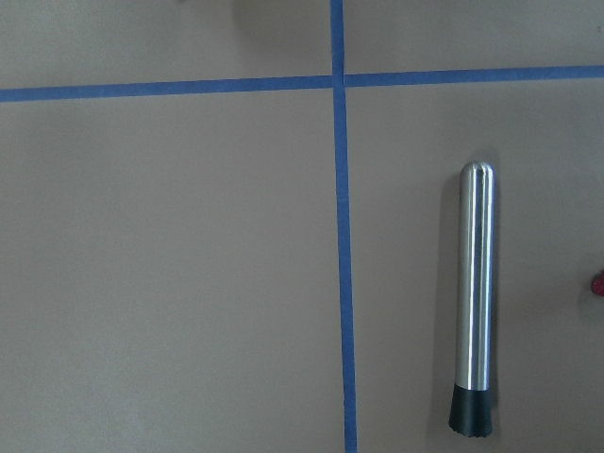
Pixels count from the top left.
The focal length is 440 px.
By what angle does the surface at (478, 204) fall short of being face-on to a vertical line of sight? 5 deg.
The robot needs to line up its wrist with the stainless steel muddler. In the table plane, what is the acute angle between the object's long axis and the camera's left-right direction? 88 deg.
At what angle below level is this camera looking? 87 deg.
